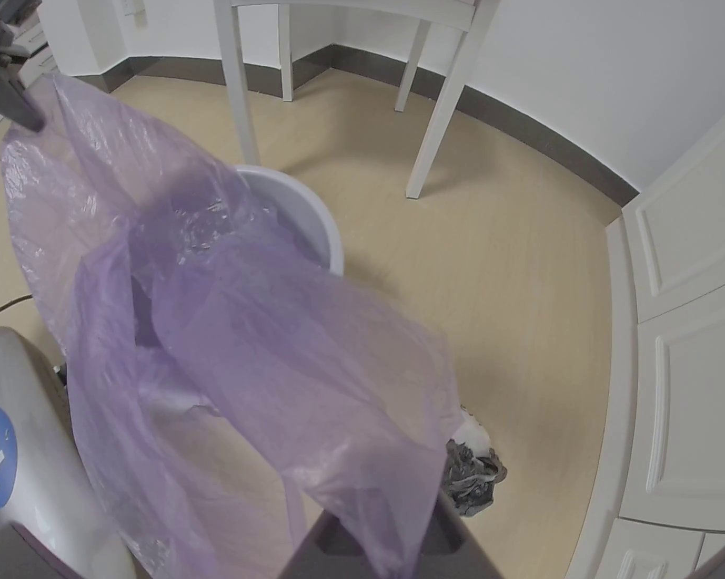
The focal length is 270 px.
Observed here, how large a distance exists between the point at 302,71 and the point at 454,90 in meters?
0.604

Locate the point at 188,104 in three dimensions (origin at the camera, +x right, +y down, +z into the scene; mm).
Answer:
(-547, -576, 681)

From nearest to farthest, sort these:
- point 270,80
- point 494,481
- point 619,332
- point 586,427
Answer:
point 494,481, point 586,427, point 619,332, point 270,80

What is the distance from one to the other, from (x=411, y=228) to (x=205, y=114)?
0.685 m

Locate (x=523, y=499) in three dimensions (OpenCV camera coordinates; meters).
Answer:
(0.273, 0.360, 0.339)

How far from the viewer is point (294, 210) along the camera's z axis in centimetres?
26.3

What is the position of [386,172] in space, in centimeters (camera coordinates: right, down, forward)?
(5.4, -27.5, 61.1)

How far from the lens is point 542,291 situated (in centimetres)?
52.2

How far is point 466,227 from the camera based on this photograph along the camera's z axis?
56.8 centimetres

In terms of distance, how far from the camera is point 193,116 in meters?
0.654

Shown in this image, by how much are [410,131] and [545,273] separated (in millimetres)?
517

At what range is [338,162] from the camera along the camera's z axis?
1.997 ft

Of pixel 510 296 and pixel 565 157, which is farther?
pixel 565 157

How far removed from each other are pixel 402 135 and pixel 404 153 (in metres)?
0.082

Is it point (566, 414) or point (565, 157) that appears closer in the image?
point (566, 414)

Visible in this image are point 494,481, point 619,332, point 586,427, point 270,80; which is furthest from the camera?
point 270,80

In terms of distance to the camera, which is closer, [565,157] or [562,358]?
[562,358]

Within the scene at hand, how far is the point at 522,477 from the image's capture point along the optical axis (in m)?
0.356

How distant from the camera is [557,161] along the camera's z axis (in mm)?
757

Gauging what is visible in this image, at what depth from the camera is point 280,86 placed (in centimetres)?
67.8

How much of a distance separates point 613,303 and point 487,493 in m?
0.622

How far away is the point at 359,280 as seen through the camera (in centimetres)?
48.2

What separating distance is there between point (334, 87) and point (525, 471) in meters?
1.111
